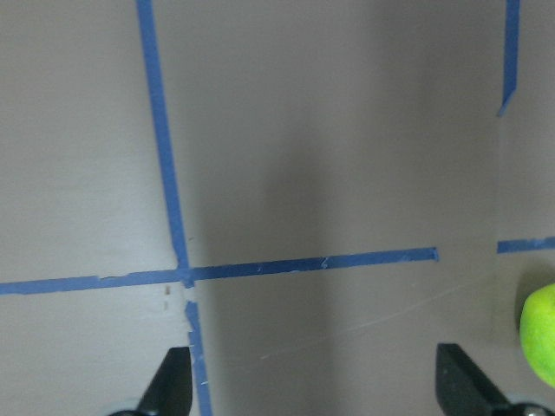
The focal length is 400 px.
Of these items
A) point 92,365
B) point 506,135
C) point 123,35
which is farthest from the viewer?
point 92,365

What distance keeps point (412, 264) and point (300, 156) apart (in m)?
0.120

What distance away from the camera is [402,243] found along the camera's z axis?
0.303 meters

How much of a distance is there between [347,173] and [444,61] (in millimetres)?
101

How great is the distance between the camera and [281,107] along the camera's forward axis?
278 mm

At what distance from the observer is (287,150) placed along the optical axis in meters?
0.284

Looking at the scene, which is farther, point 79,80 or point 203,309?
point 203,309

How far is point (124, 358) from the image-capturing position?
0.311m

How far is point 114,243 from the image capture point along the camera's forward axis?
29.1 centimetres

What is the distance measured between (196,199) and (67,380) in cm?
17.7

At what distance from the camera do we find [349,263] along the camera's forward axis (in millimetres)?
304

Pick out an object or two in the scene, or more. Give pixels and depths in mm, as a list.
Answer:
- apple (543, 333): 286 mm

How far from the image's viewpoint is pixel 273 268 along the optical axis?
11.88 inches

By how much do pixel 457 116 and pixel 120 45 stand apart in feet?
0.773

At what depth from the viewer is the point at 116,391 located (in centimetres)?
31.6

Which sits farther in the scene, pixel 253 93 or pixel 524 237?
pixel 524 237

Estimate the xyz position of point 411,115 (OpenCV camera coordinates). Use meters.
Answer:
(0.093, -0.066, 0.283)

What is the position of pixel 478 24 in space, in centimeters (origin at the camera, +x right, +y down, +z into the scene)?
(13.5, -12.6, 27.3)
